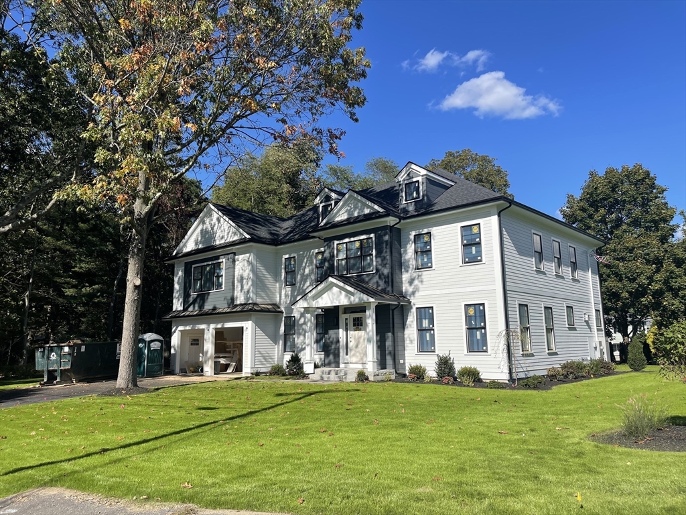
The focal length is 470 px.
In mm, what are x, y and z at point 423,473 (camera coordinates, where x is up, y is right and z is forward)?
(-2674, 991, 5816)

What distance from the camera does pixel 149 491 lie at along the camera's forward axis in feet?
17.9

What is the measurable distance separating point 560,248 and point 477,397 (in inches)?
444

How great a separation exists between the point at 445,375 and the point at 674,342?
10.1 meters

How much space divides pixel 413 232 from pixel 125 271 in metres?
21.2

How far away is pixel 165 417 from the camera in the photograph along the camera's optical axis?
10.5 meters

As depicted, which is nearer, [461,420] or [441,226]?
[461,420]

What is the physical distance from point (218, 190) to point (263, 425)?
112 ft

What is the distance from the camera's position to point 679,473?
17.8 feet

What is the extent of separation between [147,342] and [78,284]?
9180 mm

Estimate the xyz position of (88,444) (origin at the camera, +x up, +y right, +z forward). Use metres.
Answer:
(-3.19, -4.36, 8.04)

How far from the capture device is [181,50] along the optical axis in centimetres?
1454

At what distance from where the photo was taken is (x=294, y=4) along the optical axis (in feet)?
49.0

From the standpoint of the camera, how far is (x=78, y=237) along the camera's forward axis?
28344 millimetres

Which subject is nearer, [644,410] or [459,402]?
[644,410]

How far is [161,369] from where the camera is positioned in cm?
2411

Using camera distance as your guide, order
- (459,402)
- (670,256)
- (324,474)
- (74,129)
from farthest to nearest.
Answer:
(670,256)
(74,129)
(459,402)
(324,474)

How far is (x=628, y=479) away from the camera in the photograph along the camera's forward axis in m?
5.29

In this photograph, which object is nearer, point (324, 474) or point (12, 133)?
point (324, 474)

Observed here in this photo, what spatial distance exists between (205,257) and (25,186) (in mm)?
8954

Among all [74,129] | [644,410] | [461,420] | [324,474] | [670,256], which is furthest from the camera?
[670,256]

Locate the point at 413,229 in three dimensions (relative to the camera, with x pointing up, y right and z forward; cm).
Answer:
(117, 295, 1981)

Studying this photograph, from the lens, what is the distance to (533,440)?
7.55 m
